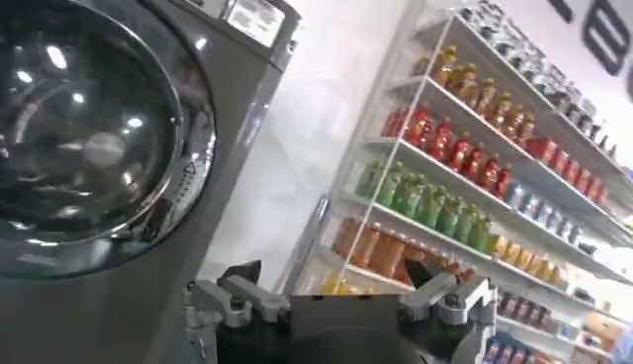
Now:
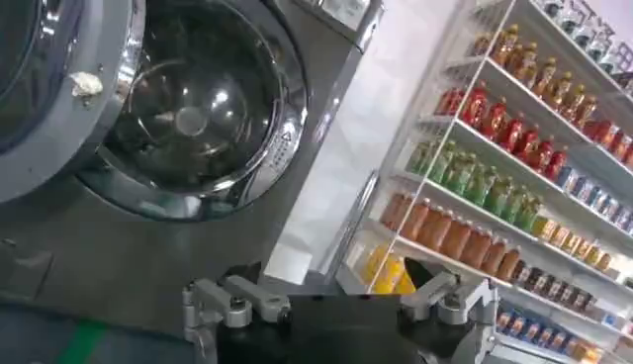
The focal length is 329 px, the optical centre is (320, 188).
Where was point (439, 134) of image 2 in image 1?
[386, 155]
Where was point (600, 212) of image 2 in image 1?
[547, 226]
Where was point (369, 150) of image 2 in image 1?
[316, 173]
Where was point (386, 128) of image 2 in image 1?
[333, 149]
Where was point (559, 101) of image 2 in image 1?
[500, 120]
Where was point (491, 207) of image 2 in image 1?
[442, 228]
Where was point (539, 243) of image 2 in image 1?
[492, 262]
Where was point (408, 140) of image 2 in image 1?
[356, 162]
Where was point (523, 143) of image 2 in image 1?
[470, 162]
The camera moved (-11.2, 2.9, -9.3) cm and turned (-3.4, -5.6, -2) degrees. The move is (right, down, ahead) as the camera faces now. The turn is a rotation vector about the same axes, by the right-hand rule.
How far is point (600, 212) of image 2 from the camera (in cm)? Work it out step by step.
Same point in image 1: (547, 226)
Lens distortion: small
Without the rotation = (547, 226) rotated by (3.4, 5.6, 2) degrees = (595, 218)
Disparity in y = 218 - 212 = 6 px, too small to triangulate
Depth by eye ≈ 202.2 cm
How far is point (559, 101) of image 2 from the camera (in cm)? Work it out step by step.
Same point in image 1: (500, 120)
Lens distortion: small
Without the rotation = (500, 120) rotated by (3.4, 5.6, 2) degrees = (550, 102)
Disparity in x = 550 - 559 = -9 px, too small to triangulate
Depth by eye ≈ 158.3 cm
